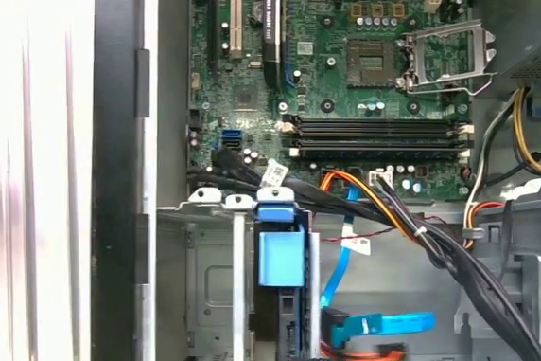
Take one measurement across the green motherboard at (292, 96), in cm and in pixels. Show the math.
Physical span ≈ 24.2 cm
Endpoints: (191, 94), (468, 101)
Span in the image = √((468 - 191)² + (101 - 94)²) = 277 px
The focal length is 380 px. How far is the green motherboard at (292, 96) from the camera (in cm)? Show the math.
Depth = focal length · physical span / span in the image = 380 · 24.2 / 277 = 33.2 cm
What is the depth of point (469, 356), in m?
0.336
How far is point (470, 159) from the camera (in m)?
0.330
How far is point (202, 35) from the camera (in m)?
0.325
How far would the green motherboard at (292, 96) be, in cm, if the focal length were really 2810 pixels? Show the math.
Depth = focal length · physical span / span in the image = 2810 · 24.2 / 277 = 245.5 cm
